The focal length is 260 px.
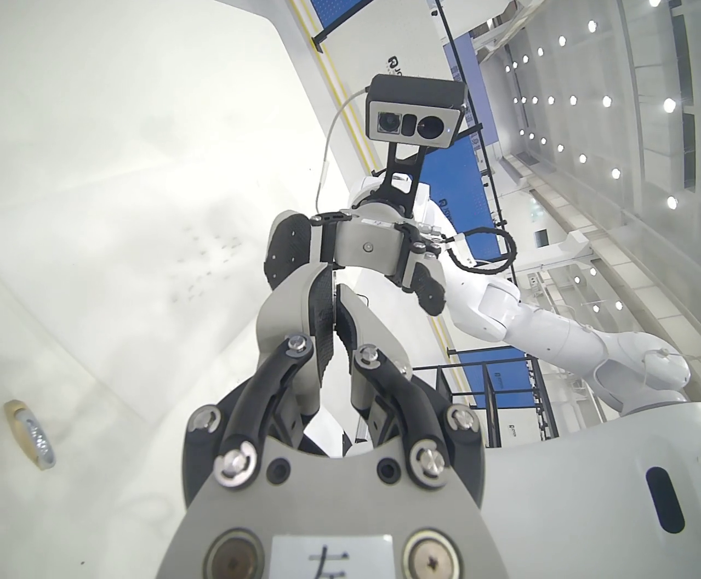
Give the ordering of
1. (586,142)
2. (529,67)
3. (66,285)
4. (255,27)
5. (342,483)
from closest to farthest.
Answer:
(342,483) < (66,285) < (255,27) < (586,142) < (529,67)

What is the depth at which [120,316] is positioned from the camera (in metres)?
0.217

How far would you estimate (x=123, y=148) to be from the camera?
0.785ft

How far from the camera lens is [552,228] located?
5545 millimetres

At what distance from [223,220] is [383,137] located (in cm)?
23.6

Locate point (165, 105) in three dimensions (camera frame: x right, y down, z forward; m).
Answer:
(-0.220, -0.218, 0.287)

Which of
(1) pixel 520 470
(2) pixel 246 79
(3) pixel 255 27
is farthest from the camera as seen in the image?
(3) pixel 255 27

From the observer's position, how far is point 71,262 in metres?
0.191

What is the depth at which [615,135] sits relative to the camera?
3704 millimetres

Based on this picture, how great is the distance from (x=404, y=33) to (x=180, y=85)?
2868 mm

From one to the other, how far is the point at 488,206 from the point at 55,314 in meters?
3.311

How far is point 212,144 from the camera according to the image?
0.340 meters

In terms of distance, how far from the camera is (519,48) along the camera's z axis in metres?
4.897

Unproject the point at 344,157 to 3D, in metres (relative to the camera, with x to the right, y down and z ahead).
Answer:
(-0.063, -1.388, 2.740)

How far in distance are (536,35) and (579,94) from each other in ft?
4.813

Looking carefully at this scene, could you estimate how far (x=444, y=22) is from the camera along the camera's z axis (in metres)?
2.114

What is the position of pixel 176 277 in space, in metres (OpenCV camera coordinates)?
(-0.185, -0.013, 0.267)

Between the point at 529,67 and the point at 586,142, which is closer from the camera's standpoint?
the point at 586,142

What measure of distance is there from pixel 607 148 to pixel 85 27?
6.097 m

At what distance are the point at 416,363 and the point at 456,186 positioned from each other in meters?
2.012

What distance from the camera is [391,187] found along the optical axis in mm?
253

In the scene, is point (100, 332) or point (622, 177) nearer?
point (100, 332)

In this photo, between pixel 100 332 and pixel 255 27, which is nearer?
pixel 100 332
